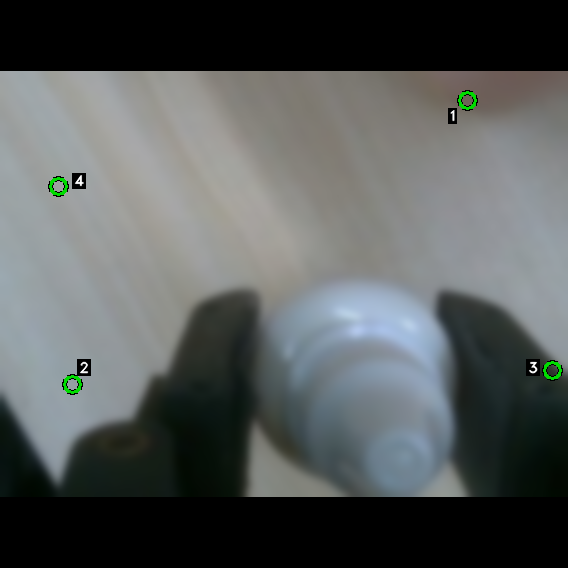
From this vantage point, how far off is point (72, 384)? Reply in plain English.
In camera coordinates, point (72, 384) has a depth of 162 mm.

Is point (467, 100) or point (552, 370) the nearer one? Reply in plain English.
In the comparison between point (467, 100) and point (552, 370), the closer to the camera is point (552, 370).

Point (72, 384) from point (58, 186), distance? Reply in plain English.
The estimated distance from point (58, 186) to point (72, 384) is 52 mm.

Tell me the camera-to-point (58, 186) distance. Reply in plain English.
In camera coordinates, point (58, 186) has a depth of 159 mm.

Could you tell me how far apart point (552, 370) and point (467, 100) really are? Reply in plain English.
Measured point to point, point (552, 370) and point (467, 100) are 101 mm apart.

